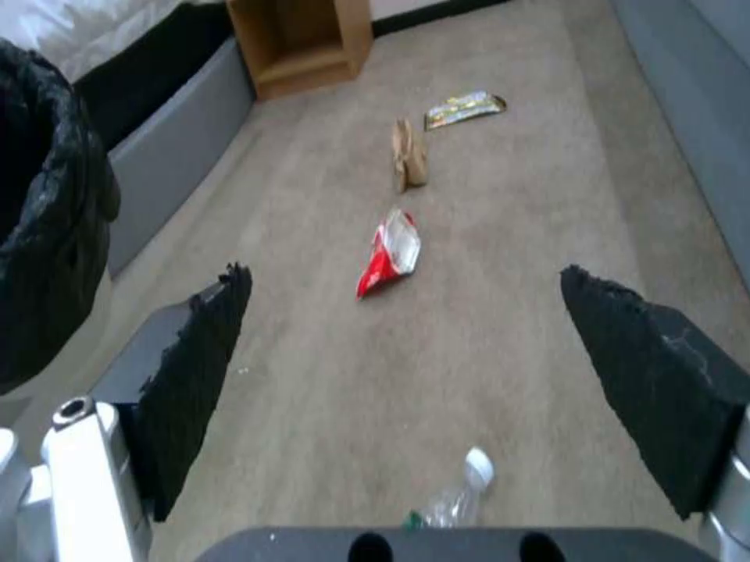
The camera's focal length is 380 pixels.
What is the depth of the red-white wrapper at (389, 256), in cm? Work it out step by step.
Real size ≈ 7.9 cm
Endpoints: (372, 251), (415, 265)
Apparent size = √((415 − 372)² + (265 − 251)²) = 45 px
Depth = focal length × real size / apparent size = 380 × 7.9 / 45 = 66.7 cm
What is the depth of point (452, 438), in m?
0.482
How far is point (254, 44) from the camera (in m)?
1.412
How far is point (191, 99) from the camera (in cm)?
115.1
